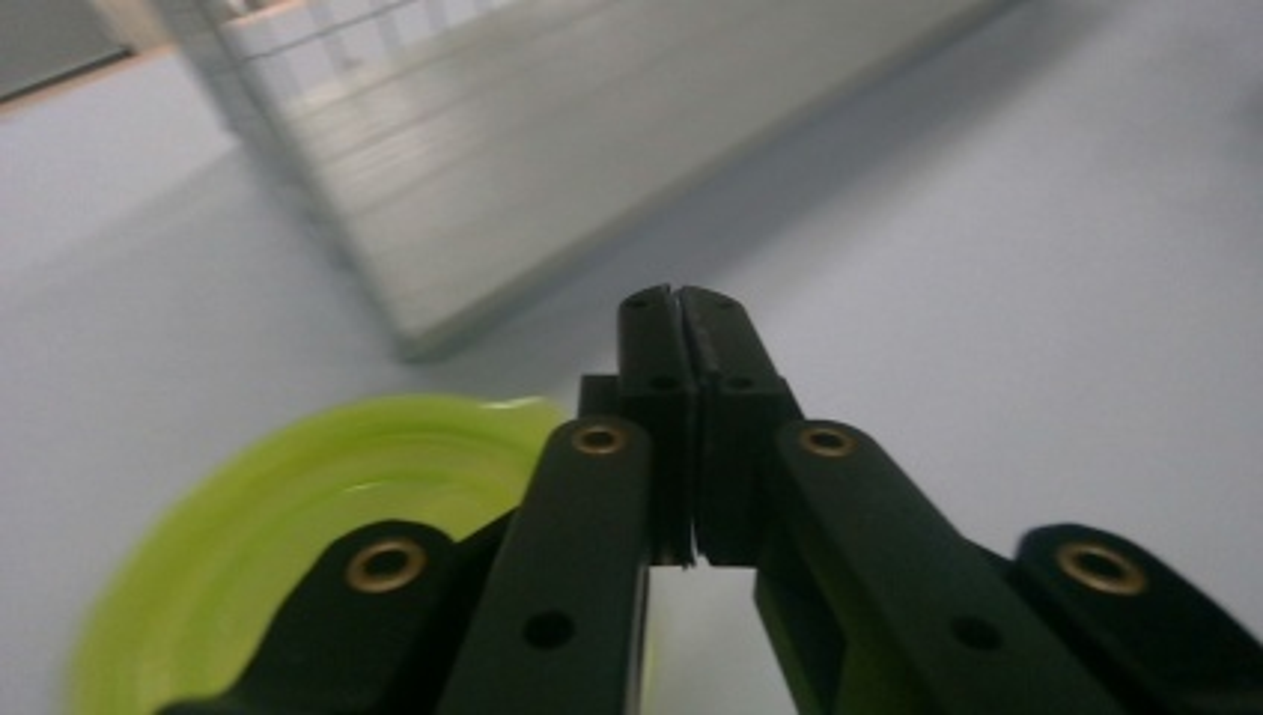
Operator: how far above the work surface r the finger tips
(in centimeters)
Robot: The tips are 9.7 centimetres up.
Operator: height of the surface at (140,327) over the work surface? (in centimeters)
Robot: Its height is 0.0 centimetres.
